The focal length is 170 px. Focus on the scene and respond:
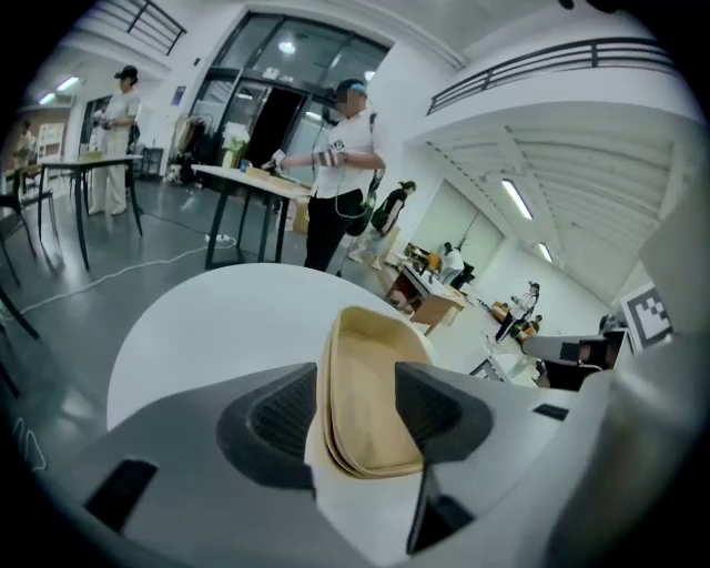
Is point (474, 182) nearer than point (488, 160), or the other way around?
point (488, 160)

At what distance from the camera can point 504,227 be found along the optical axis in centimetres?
410.5

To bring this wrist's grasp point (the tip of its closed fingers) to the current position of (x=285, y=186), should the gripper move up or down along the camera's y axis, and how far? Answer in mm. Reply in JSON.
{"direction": "up", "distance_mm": 661}

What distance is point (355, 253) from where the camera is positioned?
283.2 cm

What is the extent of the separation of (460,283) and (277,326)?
5.333m

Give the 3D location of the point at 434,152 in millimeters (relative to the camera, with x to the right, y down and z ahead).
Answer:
(1672, -2812, 2929)

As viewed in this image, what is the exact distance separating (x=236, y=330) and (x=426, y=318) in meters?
1.632

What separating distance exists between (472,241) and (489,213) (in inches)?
37.90

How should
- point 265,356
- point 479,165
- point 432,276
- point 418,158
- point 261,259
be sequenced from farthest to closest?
point 418,158
point 479,165
point 432,276
point 261,259
point 265,356

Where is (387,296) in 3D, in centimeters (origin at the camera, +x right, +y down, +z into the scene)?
(37.0, 19.1, 202.5)

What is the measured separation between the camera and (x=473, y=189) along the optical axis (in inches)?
135.62

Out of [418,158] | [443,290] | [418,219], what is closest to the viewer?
[443,290]

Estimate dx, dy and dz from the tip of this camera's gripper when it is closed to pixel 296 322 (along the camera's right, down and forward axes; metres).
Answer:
(-0.107, 0.014, 0.150)

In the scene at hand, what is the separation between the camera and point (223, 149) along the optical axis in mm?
2300

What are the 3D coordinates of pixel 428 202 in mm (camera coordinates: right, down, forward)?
(1669, -1851, 3542)

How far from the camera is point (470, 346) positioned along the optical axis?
236.2 cm

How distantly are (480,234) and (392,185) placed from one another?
3.136m

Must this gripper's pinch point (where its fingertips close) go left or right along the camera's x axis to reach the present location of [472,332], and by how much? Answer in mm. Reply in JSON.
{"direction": "right", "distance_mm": 2271}

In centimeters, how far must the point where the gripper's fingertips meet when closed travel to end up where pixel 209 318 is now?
21.7

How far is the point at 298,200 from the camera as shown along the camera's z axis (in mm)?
2421

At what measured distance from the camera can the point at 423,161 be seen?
3.019 metres

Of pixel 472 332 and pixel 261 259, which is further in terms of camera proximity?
pixel 472 332

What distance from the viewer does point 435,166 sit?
311.7 centimetres

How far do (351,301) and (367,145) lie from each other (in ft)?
3.226

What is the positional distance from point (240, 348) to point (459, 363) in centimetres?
244.8

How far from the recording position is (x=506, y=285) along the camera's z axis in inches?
189.52

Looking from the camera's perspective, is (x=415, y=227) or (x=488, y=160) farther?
(x=415, y=227)
